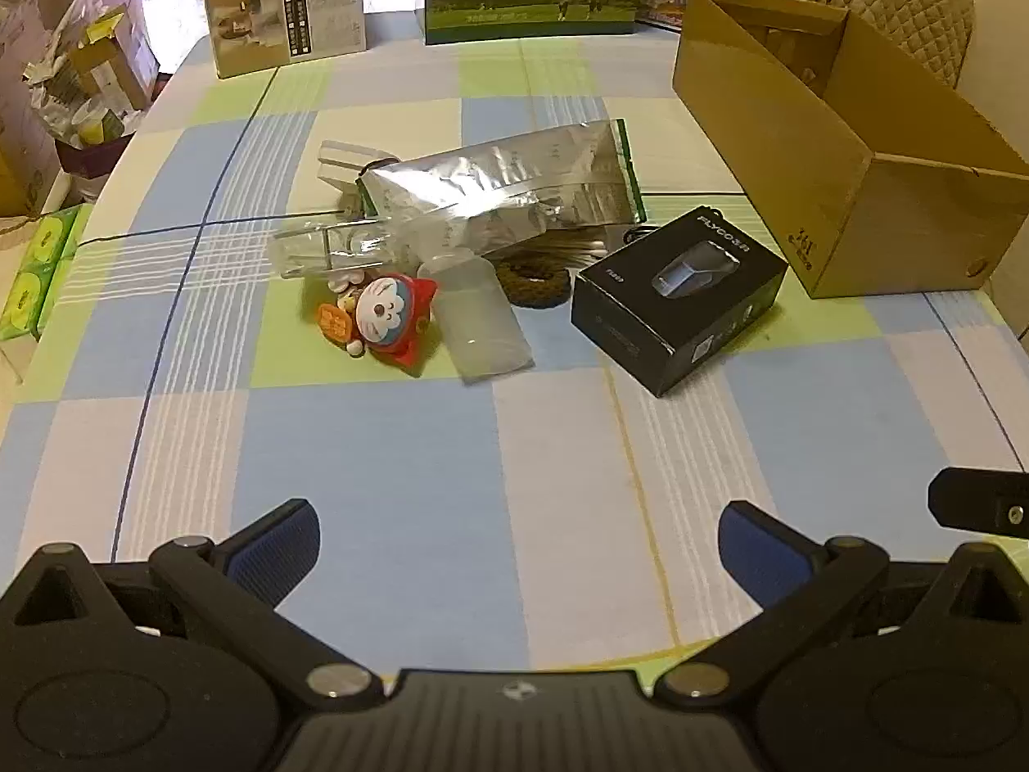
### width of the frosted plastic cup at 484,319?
4.7 cm

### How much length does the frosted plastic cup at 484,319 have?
8.5 cm

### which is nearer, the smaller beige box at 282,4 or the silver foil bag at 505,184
the silver foil bag

